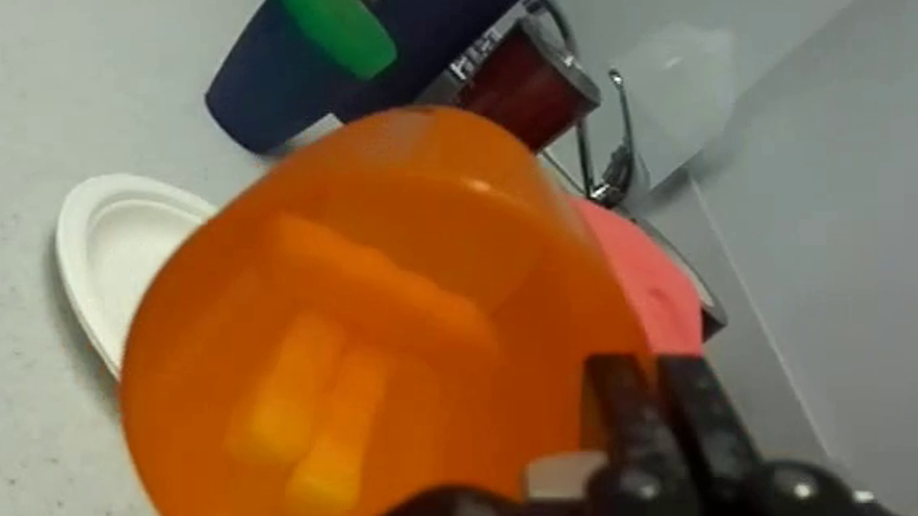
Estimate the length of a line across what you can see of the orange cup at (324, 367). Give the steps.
Actual size ≈ 7.7 cm
Endpoints: (137, 466), (587, 230)
Apparent size = √((587 - 137)² + (466 - 230)²) = 508 px
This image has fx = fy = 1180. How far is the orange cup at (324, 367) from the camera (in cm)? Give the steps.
Depth = focal length × actual size / apparent size = 1180 × 7.7 / 508 = 17.9 cm
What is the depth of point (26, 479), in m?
0.36
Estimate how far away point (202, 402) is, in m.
0.18
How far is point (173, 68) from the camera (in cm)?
69.1
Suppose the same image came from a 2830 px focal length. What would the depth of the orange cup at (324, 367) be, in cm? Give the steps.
Depth = focal length × actual size / apparent size = 2830 × 7.7 / 508 = 42.9 cm
